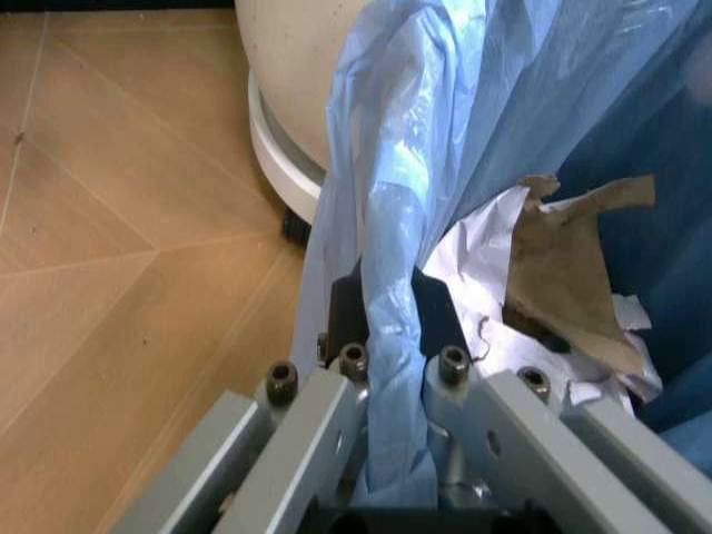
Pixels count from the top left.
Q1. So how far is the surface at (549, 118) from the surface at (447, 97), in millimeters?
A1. I get 101 millimeters.

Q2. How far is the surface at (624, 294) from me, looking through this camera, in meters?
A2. It's roughly 0.208 meters from the lens.

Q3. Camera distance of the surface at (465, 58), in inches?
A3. 4.5 inches.

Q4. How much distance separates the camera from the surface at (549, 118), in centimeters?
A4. Around 18.3 centimeters.

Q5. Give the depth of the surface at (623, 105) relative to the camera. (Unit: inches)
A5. I'd estimate 7.0 inches.

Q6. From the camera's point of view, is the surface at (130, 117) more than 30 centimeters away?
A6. yes

